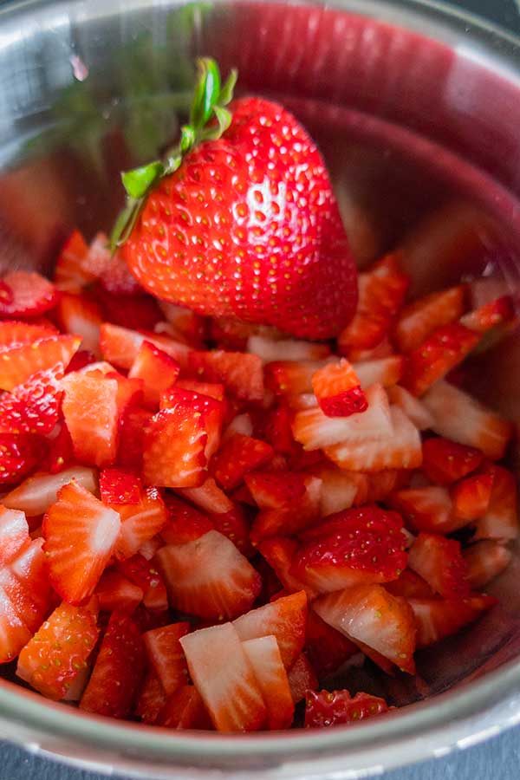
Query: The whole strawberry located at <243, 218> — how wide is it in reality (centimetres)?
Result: Best guess: 3.7 centimetres.
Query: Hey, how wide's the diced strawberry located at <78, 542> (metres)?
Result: It measures about 0.011 metres.
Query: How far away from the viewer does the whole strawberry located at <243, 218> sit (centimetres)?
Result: It's 20.0 centimetres away.
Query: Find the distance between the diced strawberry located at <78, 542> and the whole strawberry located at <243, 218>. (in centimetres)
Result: Straight line: 6.0 centimetres.
